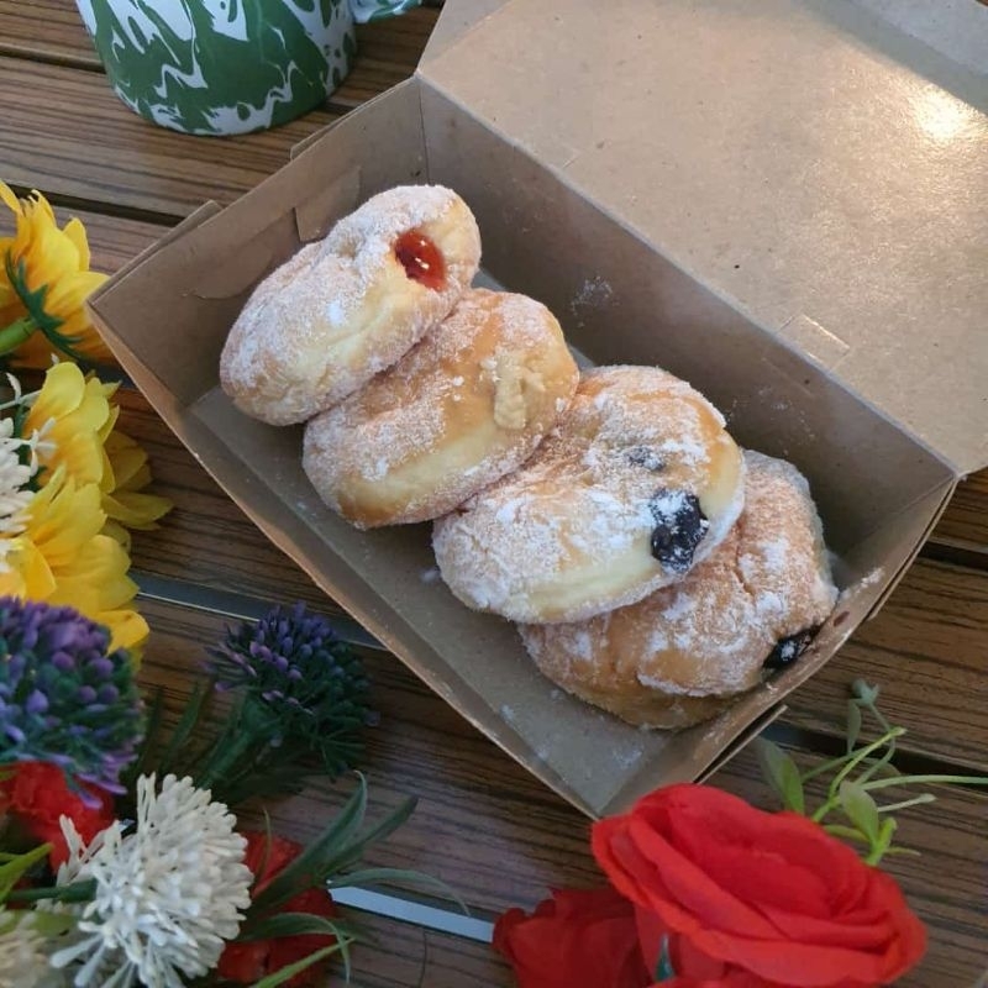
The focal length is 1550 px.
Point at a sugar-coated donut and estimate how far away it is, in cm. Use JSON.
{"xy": [598, 503], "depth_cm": 41.3}
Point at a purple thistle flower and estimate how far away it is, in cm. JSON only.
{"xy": [299, 682], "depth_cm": 41.0}
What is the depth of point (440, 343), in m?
0.446
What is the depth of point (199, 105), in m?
0.544
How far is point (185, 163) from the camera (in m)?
0.556
